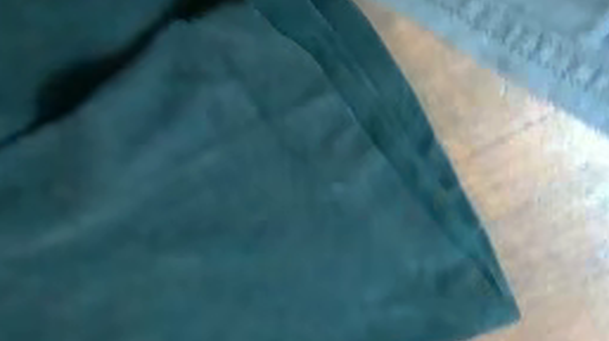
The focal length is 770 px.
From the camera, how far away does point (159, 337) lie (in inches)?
11.89

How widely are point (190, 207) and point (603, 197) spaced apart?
0.462 ft

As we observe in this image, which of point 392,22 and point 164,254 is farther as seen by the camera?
point 164,254

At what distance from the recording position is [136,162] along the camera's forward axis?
0.841 ft

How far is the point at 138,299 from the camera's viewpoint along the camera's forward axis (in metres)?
0.291

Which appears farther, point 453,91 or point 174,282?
point 174,282

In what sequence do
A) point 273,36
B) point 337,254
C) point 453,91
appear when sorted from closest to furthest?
point 273,36
point 453,91
point 337,254

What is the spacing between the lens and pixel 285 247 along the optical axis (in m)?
0.284

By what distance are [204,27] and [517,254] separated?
0.143 meters

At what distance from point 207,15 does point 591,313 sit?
0.187m

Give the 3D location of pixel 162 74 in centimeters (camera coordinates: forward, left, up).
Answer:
(23.9, 4.5, 3.0)

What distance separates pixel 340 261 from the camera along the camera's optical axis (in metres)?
0.290

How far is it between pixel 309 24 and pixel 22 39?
3.55 inches

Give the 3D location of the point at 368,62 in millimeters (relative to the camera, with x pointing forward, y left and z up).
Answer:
(248, -19, 34)

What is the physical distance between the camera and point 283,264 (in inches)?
11.33

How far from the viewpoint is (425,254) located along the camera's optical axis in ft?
0.954

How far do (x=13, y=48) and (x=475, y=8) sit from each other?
14.1cm

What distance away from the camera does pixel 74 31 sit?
231mm

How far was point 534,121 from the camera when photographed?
26.7 centimetres

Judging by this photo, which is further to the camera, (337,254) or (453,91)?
(337,254)

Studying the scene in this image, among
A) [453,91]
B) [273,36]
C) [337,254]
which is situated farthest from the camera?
[337,254]

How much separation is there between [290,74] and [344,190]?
4.9 centimetres

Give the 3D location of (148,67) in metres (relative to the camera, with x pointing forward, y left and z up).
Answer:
(0.237, 0.049, 0.032)
